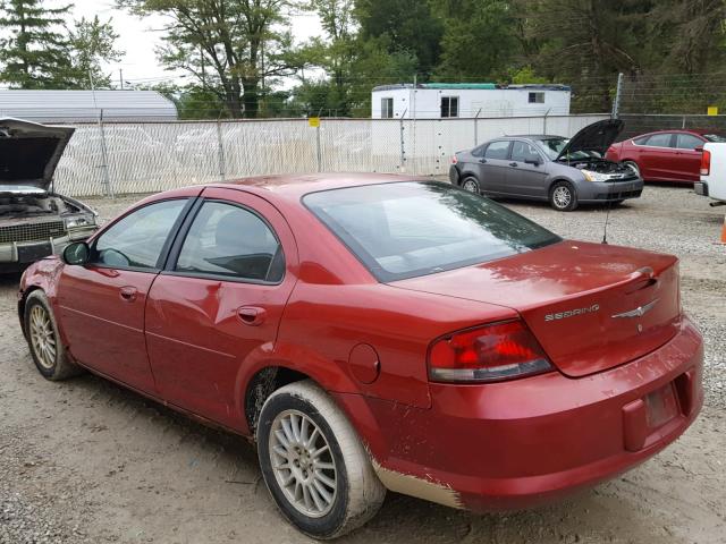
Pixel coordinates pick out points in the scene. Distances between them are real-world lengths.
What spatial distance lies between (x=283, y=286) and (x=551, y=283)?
1.13 meters

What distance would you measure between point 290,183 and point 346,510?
1.69 m

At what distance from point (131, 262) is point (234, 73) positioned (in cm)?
4017

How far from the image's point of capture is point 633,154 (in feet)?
56.9

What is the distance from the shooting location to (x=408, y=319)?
245cm

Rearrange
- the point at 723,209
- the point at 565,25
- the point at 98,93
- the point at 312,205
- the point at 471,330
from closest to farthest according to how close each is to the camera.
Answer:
the point at 471,330 < the point at 312,205 < the point at 723,209 < the point at 98,93 < the point at 565,25

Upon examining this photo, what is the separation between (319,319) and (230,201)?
1.02m

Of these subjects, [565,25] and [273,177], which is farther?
[565,25]

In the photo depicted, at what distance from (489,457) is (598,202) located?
11.8m

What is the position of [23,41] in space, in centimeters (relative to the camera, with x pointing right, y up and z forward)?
(-2230, 1515, 4409)

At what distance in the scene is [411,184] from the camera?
12.3 feet

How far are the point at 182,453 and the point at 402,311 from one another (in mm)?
1881

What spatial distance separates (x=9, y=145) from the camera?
7734 millimetres

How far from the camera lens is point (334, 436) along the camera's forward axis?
105 inches

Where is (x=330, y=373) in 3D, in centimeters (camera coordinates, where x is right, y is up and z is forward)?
(-13, -40, 266)

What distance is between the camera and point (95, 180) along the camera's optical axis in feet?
55.5

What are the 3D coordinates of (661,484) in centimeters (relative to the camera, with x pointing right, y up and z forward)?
(145, -103, 325)

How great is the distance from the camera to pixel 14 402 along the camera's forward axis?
175 inches

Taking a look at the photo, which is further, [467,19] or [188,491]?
[467,19]

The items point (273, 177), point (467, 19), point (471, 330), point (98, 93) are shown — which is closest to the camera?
point (471, 330)

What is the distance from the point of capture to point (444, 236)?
3250 millimetres

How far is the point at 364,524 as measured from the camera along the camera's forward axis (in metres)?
2.88

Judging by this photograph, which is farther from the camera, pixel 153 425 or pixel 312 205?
pixel 153 425
